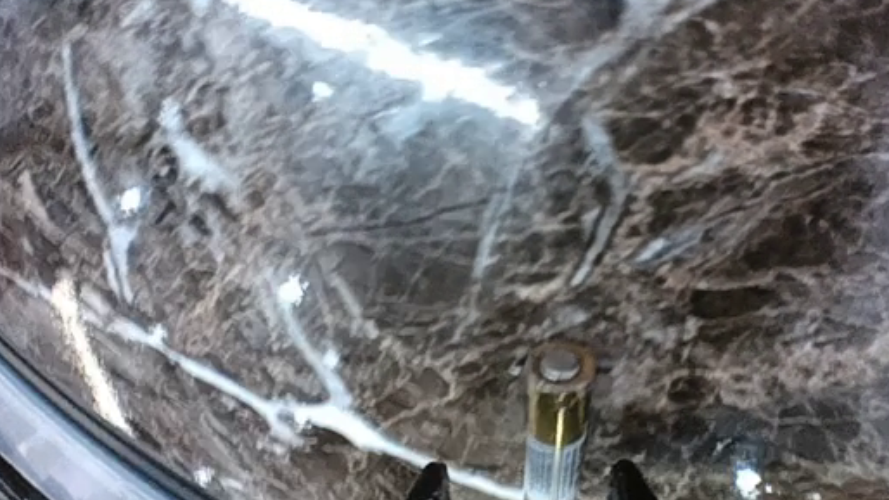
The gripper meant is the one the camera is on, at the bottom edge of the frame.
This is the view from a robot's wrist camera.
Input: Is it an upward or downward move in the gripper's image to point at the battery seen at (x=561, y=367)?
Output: up
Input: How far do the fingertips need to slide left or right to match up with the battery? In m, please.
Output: right 0.005
